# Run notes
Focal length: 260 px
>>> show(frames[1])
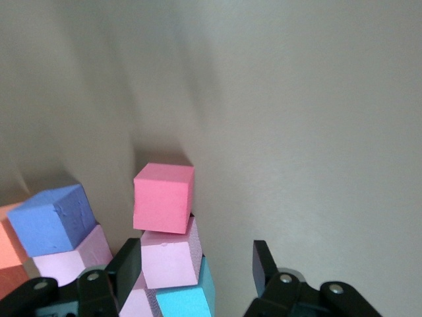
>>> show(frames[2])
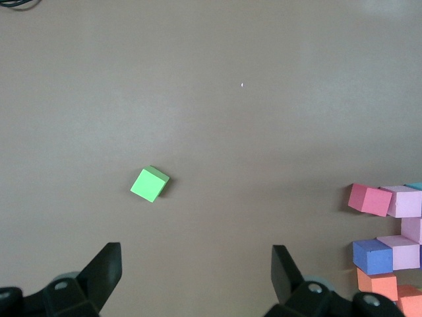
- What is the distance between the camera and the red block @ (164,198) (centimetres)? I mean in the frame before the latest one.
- About 27.1 centimetres
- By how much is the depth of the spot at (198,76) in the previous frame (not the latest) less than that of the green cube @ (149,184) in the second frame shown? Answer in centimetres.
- 29.5 centimetres
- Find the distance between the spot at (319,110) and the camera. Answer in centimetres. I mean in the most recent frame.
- About 62.8 centimetres
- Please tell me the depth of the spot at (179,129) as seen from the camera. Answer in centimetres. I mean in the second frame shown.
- About 63.4 centimetres
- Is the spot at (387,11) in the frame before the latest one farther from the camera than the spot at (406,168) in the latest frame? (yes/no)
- No
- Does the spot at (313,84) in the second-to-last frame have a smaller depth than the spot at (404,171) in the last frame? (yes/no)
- Yes
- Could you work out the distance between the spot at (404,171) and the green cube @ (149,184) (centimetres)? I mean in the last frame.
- About 63.2 centimetres
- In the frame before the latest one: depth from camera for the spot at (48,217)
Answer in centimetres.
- About 28.6 centimetres
